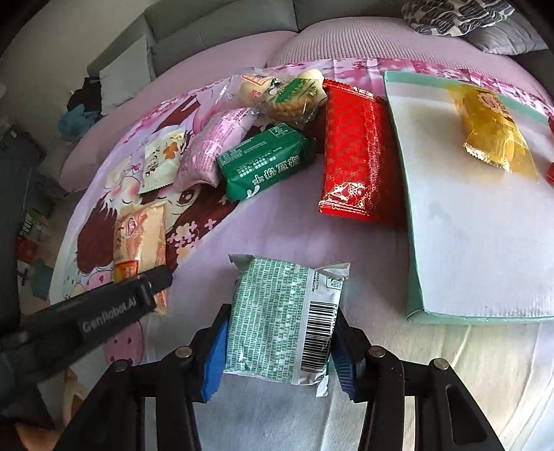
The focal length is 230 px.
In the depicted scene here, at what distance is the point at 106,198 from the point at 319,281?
32.6 centimetres

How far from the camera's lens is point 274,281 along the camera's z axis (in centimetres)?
10.4

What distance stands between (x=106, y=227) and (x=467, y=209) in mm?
368

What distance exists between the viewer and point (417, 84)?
16.8 centimetres

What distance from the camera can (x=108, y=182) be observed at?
286mm

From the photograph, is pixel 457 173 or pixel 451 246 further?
pixel 457 173

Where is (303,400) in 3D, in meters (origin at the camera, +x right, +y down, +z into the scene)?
(0.014, 0.091, 0.092)

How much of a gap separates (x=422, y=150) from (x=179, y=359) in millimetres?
202

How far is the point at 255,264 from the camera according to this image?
4.34 inches

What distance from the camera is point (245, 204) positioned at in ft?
0.570

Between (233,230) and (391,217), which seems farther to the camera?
(233,230)

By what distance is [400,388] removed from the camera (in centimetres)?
4.9

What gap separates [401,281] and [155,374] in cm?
12.7

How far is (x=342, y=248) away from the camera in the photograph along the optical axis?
13.1cm

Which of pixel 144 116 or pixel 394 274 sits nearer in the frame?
pixel 394 274

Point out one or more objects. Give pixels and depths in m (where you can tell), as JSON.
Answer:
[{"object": "dark green packet", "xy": [266, 160], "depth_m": 0.158}, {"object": "pale green biscuit packet", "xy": [281, 317], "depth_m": 0.095}, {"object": "long red packet", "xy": [353, 152], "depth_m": 0.129}, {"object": "yellow packet", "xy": [493, 130]}, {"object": "patterned cushion", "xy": [463, 9]}]

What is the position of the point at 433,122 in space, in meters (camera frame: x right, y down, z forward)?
(0.143, -0.101, 0.157)

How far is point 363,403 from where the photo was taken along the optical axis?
81mm
